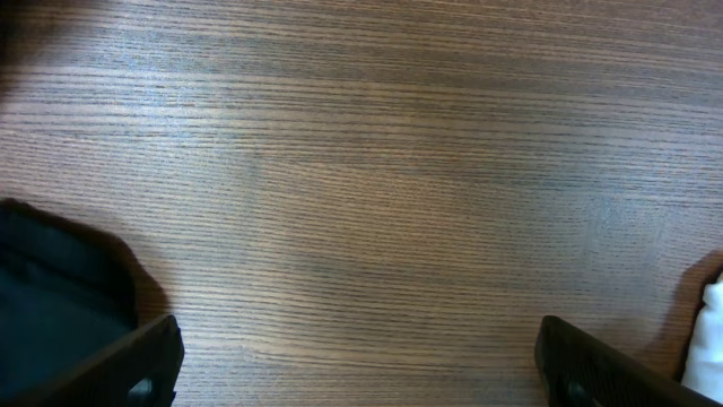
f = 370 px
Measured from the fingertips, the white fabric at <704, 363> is 21.6 cm away.
